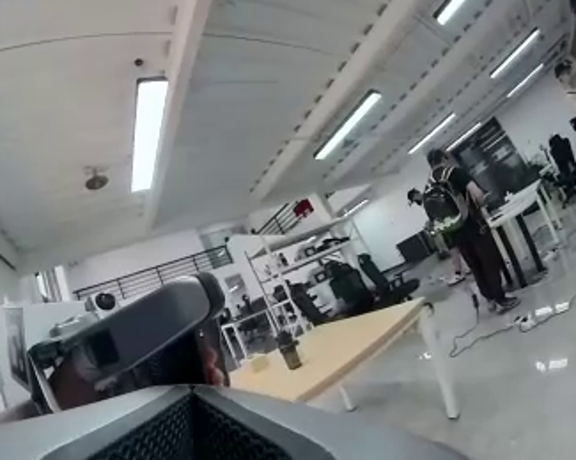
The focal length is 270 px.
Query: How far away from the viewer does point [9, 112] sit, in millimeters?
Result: Maybe 1115 millimeters.
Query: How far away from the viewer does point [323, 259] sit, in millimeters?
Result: Maybe 4539 millimeters.
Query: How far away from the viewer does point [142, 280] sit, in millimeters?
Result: Maybe 3709 millimeters.
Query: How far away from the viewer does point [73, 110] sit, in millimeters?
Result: Maybe 1487 millimeters.
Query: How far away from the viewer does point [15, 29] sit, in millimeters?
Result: Maybe 784 millimeters.
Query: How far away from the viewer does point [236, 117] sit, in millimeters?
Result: Maybe 2732 millimeters.
